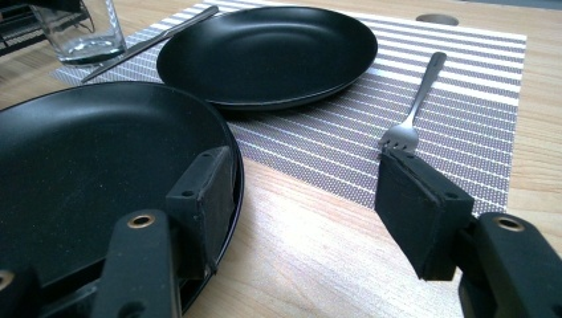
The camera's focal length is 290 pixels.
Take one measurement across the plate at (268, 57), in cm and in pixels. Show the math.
Physical span ~ 19.8 cm
Edges: (156, 63), (375, 53)
Apparent span = sqrt((375 - 156)**2 + (63 - 53)**2) = 219 px
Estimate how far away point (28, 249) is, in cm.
15.3
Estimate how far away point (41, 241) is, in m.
0.156
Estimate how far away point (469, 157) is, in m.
0.195
